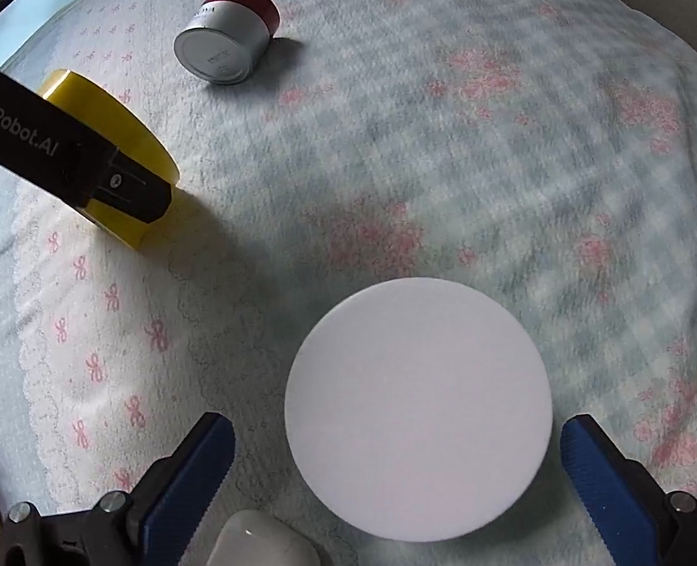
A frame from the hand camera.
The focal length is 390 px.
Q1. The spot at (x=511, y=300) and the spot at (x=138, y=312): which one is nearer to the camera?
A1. spot at (x=511, y=300)

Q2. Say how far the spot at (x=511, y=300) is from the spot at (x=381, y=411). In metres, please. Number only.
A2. 0.077

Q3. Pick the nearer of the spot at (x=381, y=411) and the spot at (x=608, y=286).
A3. spot at (x=381, y=411)

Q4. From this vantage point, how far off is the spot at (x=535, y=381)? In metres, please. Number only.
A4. 0.083

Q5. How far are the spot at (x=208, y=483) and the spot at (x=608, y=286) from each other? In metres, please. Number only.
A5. 0.160

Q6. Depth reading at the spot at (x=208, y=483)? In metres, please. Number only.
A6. 0.094

